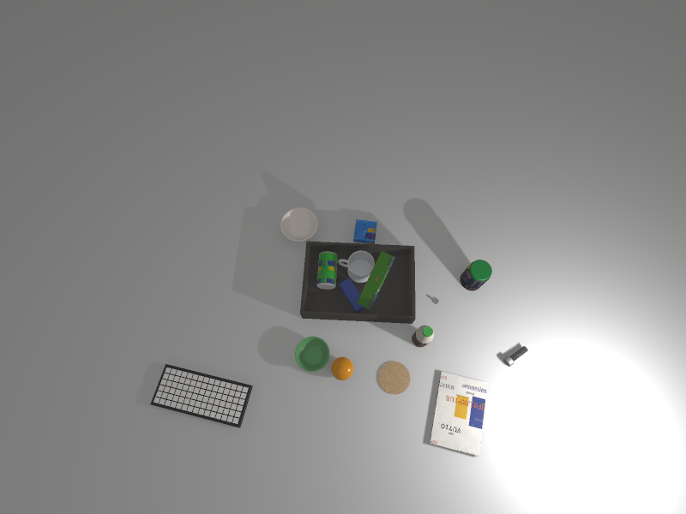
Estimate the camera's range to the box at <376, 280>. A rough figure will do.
1.3 metres
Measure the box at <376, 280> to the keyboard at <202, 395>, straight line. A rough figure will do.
0.7 metres
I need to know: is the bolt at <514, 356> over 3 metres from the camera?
No
